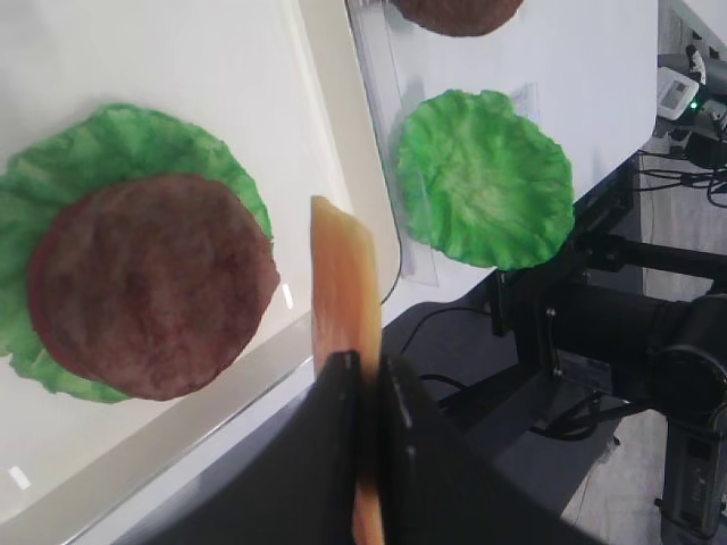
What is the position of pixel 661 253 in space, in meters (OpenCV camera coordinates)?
(0.988, 0.020, 1.870)

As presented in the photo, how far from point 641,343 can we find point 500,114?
26.6cm

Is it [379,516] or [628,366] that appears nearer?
[379,516]

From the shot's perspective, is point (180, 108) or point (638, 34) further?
point (638, 34)

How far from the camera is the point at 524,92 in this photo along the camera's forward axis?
1.465 ft

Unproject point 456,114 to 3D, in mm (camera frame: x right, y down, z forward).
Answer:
(53, -78, 326)

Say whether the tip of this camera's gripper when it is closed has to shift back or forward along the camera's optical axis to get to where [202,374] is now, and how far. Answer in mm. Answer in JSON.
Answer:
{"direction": "forward", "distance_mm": 108}

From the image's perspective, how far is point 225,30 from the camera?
0.259 m

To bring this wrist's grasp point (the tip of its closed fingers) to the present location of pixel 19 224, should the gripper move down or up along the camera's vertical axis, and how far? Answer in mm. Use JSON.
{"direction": "up", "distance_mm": 36}

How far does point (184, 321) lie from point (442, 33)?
7.98 inches

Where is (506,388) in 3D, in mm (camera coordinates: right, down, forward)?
(134, 134, 531)

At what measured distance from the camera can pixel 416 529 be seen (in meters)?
0.061

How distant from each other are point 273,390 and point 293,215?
9.5cm

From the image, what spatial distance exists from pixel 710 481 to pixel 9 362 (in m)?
0.526

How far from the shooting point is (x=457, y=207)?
1.166 ft

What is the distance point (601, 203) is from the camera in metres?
2.249

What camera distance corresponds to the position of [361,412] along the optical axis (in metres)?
0.103

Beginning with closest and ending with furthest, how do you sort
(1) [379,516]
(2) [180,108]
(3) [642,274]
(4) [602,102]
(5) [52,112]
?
(1) [379,516]
(5) [52,112]
(2) [180,108]
(4) [602,102]
(3) [642,274]

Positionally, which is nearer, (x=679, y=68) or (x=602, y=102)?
(x=602, y=102)

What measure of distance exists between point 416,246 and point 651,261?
1.806m

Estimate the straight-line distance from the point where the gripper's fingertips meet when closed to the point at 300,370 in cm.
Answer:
19.3

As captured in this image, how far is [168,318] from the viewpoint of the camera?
21.6cm

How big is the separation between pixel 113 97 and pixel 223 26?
6.2cm

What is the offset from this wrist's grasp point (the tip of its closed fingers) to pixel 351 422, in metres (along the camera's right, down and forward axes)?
(-0.003, 0.001, -0.029)

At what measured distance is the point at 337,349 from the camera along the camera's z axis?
0.436 feet

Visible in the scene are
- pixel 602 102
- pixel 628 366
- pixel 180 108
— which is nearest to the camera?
pixel 180 108

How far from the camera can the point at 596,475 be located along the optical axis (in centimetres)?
263.8
